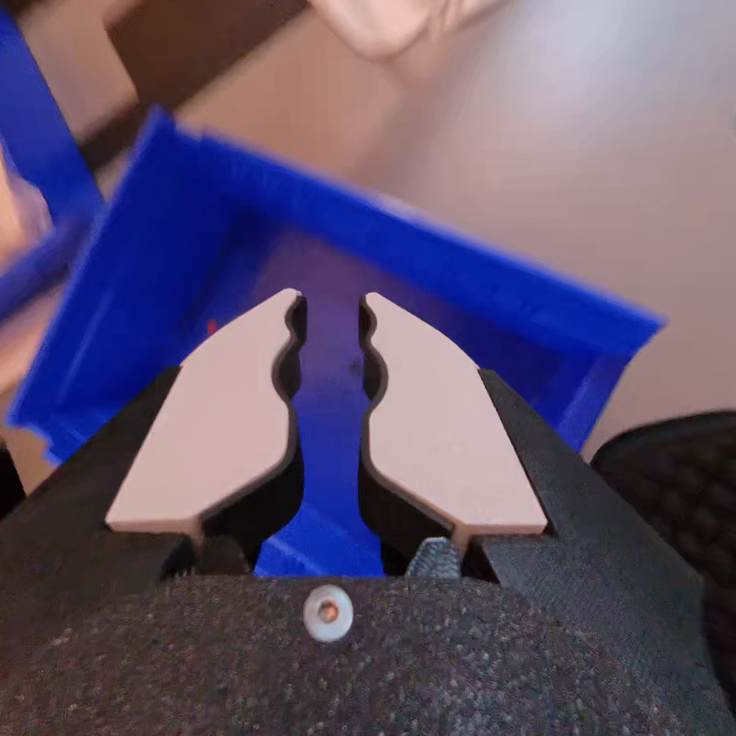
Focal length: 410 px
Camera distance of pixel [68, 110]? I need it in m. ~0.347 m
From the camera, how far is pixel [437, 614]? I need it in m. ~0.053 m
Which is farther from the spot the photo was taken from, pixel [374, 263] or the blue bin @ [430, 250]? pixel [374, 263]
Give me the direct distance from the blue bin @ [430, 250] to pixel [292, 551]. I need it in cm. ~19.6 cm
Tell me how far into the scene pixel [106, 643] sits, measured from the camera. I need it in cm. ~4.7 cm
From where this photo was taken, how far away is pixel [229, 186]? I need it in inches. ~11.1 in
